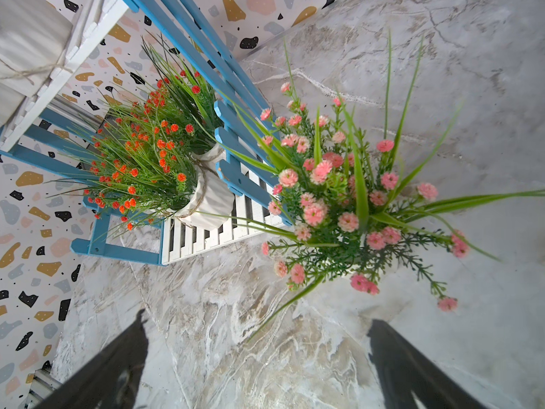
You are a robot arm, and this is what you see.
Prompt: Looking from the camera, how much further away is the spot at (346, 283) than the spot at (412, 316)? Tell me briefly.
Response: Looks like 40 millimeters.

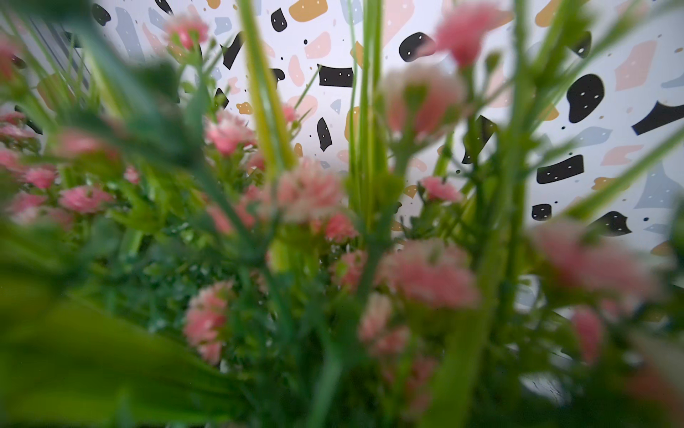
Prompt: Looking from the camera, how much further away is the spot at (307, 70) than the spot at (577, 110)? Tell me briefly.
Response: Looks like 85 millimeters.

